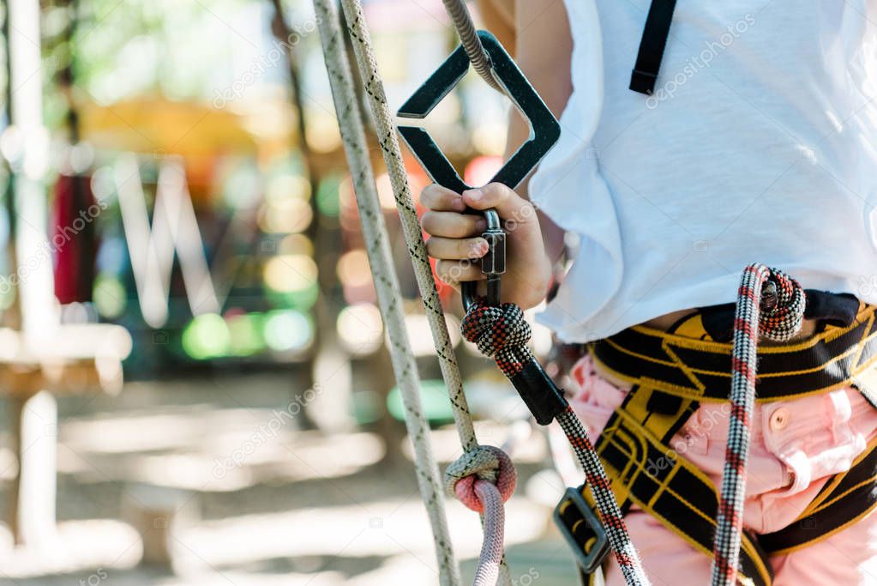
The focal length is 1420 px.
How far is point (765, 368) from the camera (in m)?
1.119
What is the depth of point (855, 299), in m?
1.144
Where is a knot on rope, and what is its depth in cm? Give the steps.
Pixel: (499, 335)
Opposite edges: (471, 305), (525, 361)
Span in the image = sqrt((525 - 471)^2 + (361 - 305)^2) = 78 px
Actual span: about 5.5 cm
Distance = focal length * actual span / span in the image = 1420 * 5.5 / 78 = 100.1 cm
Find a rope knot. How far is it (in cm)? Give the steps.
Pixel: (780, 305)
Opposite edges: (777, 268), (783, 341)
Span in the image = sqrt((783 - 777)^2 + (341 - 268)^2) = 73 px
Actual span: about 5.4 cm
Distance = focal length * actual span / span in the image = 1420 * 5.4 / 73 = 105.0 cm
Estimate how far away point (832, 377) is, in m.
1.128
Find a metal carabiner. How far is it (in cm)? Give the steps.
Pixel: (515, 162)
Opposite edges: (478, 33), (494, 305)
Span in the image = sqrt((494 - 478)^2 + (305 - 33)^2) = 272 px
Actual span: about 19.3 cm
Distance = focal length * actual span / span in the image = 1420 * 19.3 / 272 = 100.8 cm
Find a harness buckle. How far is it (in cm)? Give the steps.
Pixel: (593, 524)
Opposite edges: (567, 489), (597, 570)
Span in the image = sqrt((597 - 567)^2 + (570 - 489)^2) = 86 px
Actual span: about 7.2 cm
Distance = focal length * actual span / span in the image = 1420 * 7.2 / 86 = 118.9 cm
